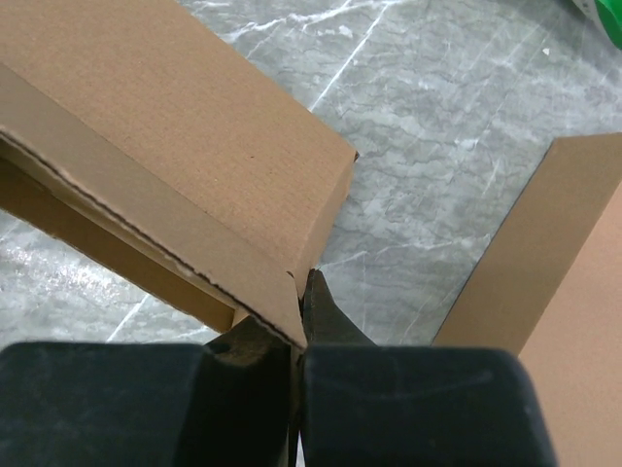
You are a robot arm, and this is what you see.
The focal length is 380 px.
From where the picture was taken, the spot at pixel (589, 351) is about 0.209m away.
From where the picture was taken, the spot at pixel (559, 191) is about 0.234m away.
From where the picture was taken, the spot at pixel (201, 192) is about 0.126m away.
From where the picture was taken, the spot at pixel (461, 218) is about 0.255m away.
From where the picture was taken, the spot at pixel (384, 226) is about 0.244m away.
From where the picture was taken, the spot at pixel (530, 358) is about 0.202m away.
